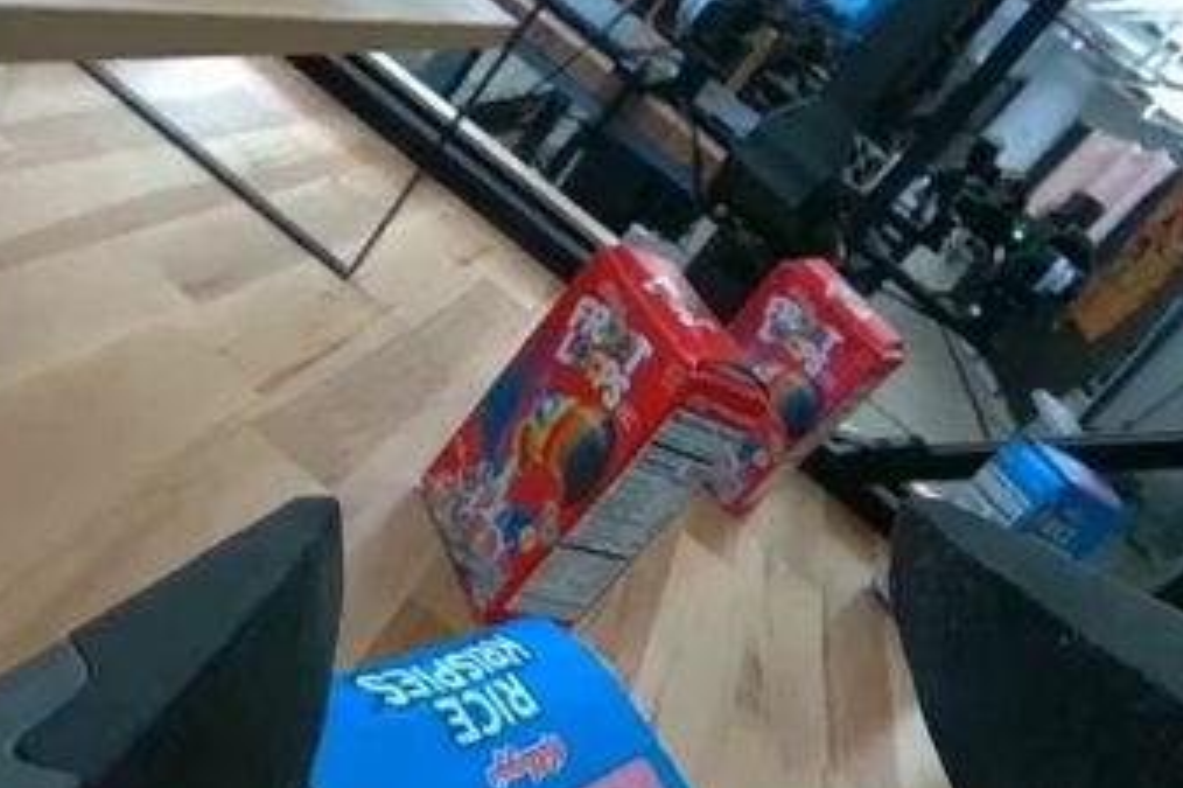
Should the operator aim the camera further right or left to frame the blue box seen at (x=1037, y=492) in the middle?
right
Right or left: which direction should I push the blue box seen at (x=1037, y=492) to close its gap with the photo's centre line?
left
